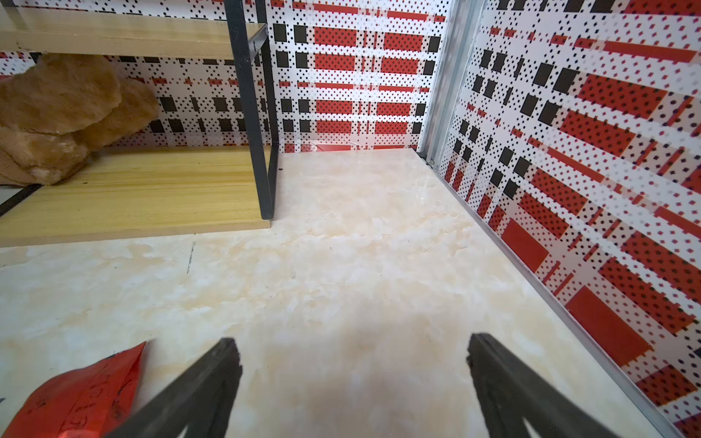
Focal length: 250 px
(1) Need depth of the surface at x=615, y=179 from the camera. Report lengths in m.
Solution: 0.236
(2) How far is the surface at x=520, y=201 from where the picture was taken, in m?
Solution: 0.337
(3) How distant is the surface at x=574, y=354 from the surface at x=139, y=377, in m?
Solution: 0.350
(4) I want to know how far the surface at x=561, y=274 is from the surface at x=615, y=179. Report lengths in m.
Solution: 0.112
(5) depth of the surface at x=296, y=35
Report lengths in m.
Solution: 0.384
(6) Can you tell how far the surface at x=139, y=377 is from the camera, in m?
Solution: 0.179
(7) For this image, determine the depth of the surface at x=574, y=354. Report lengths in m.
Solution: 0.213
